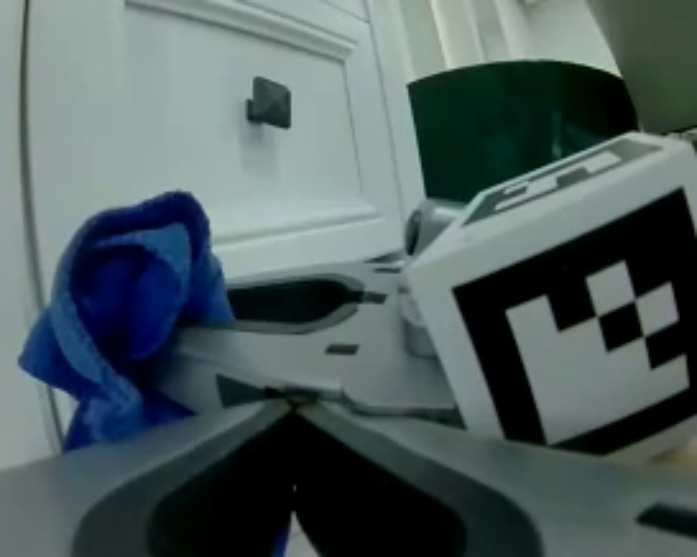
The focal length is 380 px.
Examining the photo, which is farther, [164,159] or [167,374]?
[164,159]

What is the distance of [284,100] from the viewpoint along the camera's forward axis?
22.9 centimetres

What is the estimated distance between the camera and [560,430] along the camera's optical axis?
0.081 m

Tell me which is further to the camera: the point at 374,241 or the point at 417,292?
the point at 374,241

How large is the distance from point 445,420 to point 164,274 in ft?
0.296

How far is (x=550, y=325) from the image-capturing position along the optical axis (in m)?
0.076

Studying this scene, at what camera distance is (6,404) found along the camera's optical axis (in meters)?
0.124

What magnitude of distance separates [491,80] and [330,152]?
0.478 meters

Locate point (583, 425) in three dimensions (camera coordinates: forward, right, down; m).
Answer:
(0.080, 0.052, 0.034)

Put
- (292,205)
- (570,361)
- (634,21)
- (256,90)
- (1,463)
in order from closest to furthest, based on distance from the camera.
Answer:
(570,361) → (1,463) → (256,90) → (292,205) → (634,21)

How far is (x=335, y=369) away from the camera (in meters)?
0.110

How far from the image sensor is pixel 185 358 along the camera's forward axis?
128mm

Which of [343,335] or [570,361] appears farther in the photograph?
[343,335]

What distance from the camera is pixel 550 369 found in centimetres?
7.8

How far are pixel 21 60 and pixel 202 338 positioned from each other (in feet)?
0.497

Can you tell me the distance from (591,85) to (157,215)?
2.435 feet

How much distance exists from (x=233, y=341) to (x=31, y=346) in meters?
0.069

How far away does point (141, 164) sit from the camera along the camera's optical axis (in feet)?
0.566

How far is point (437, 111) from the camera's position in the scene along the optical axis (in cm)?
65.6

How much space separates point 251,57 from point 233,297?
0.555ft

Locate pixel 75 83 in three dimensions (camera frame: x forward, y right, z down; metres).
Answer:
(0.139, -0.129, -0.090)

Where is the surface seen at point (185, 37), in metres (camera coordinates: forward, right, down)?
(0.188, -0.096, -0.144)

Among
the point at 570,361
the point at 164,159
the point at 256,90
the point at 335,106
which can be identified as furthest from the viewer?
the point at 335,106
